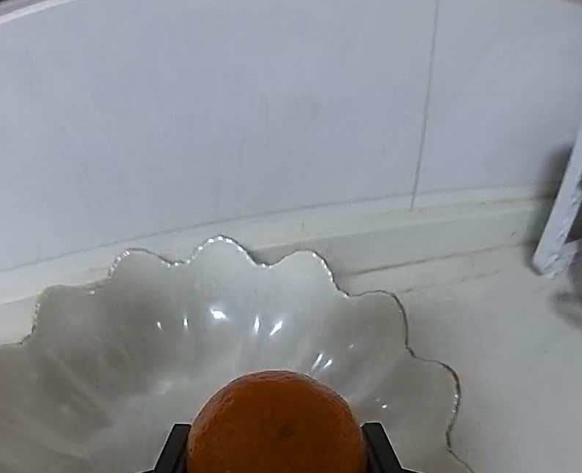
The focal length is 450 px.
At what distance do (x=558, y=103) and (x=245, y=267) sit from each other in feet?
1.01

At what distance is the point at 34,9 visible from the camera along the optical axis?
21.0cm

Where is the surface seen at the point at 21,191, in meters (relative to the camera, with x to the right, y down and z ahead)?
(-0.186, -0.038, 0.275)

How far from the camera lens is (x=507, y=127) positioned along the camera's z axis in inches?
13.69

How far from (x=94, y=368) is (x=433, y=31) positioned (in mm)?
328

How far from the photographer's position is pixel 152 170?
298 mm

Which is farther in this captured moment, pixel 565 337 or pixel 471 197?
pixel 471 197

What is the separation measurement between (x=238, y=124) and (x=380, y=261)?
170 millimetres

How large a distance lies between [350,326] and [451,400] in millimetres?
82

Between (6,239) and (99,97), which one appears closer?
(99,97)

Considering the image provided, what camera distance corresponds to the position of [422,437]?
0.690 ft

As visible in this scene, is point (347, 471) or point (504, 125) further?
point (504, 125)

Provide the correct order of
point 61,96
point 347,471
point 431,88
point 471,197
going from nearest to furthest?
point 347,471 → point 61,96 → point 431,88 → point 471,197

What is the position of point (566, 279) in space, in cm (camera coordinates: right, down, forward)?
(26.9, 3.1, 38.1)

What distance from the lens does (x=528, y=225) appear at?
1.326 ft

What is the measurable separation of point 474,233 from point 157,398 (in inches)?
12.00

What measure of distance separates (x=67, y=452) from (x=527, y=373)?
0.33 metres

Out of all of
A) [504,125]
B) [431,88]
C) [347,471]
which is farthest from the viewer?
[504,125]

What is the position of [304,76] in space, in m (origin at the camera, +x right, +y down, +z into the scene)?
(0.009, -0.106, 0.285)

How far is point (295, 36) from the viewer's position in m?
0.27

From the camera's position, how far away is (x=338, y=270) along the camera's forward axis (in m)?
0.37

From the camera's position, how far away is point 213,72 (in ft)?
0.88

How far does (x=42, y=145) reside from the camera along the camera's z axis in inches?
10.28
